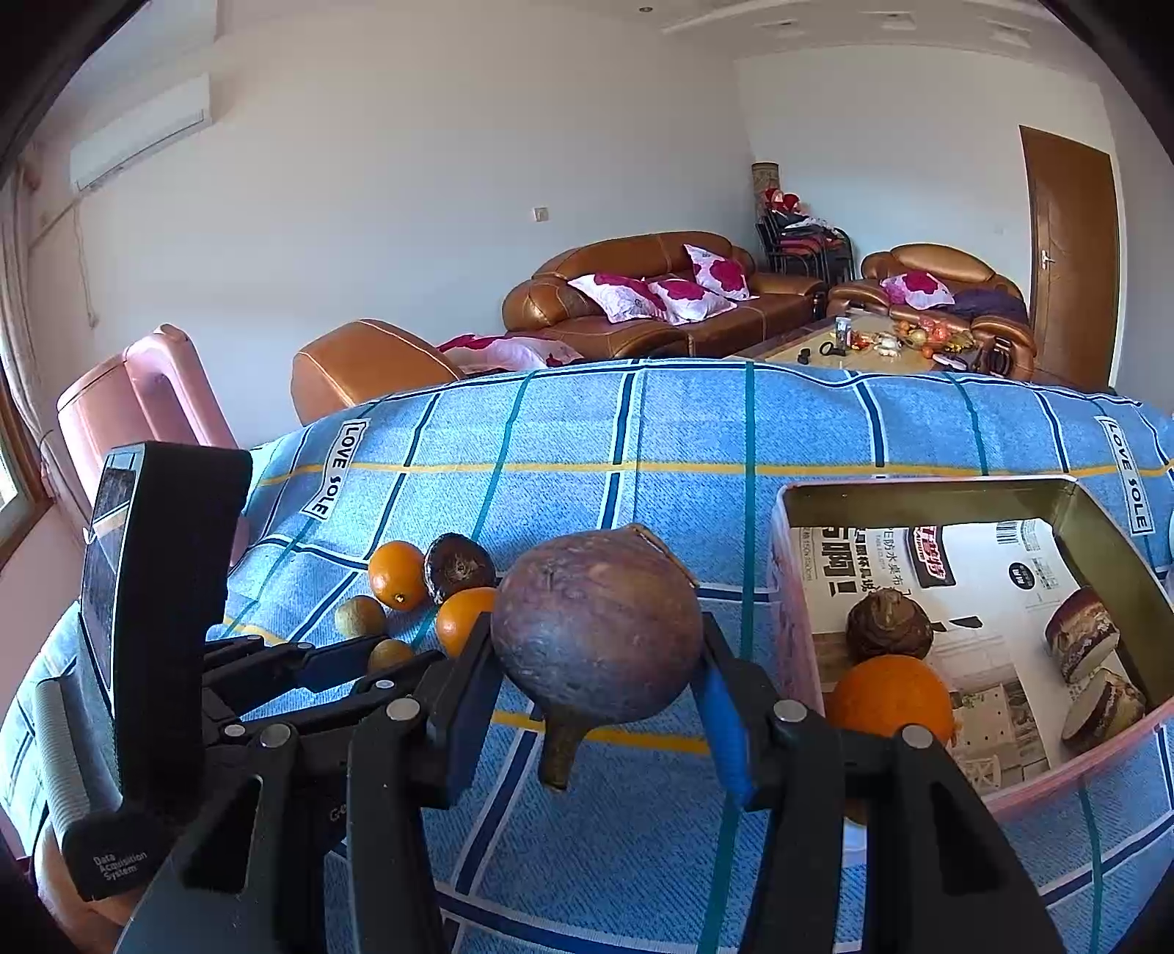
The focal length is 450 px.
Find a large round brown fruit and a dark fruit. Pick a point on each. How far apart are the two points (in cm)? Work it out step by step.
Large round brown fruit: at (596, 614), depth ≈ 8.8 cm
Dark fruit: at (458, 564), depth ≈ 21.8 cm
Difference in the image plane ≈ 6.8 cm
Depth difference = 21.8 - 8.8 = 13.0 cm
Straight-line distance = √(difference in the image plane² + depth difference²) = √(6.8² + 13.0²) = 14.7 cm
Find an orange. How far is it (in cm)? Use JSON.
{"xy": [397, 564], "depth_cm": 21.8}
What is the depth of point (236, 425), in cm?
161.5
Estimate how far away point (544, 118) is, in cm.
195.4
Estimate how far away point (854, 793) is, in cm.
5.9
